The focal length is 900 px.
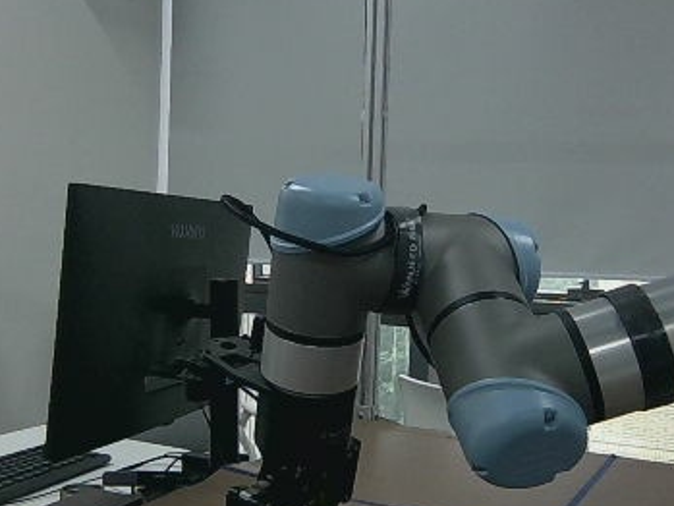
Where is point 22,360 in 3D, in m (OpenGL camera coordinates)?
(-0.868, -0.296, -2.453)

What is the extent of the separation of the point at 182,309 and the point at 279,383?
25.12 inches

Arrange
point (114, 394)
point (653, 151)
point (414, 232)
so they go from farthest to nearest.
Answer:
point (653, 151), point (114, 394), point (414, 232)

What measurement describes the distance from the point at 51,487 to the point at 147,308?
38.2 centimetres

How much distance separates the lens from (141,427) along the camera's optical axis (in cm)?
118.0

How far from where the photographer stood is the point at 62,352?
1.00 m

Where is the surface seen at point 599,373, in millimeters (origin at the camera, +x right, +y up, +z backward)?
(158, -73, -540)

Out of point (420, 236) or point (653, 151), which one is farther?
point (653, 151)

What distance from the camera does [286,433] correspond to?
25.78 inches

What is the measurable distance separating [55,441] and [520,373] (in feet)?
2.11

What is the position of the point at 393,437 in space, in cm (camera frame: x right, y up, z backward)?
(8.2, -27.1, -130.8)

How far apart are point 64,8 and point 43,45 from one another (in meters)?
0.14

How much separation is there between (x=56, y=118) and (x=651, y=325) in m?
2.28

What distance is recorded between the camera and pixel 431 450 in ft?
4.07

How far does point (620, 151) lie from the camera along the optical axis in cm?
246.4

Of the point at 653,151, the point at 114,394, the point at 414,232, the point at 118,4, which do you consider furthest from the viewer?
the point at 118,4

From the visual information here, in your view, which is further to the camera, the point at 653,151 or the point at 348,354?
the point at 653,151

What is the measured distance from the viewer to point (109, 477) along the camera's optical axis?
4.075 ft

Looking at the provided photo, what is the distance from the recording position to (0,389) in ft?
7.85

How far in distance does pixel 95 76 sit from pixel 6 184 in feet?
1.60

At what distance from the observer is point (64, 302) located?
0.99 meters

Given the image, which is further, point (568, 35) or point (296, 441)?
point (568, 35)

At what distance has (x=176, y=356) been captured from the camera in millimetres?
1257
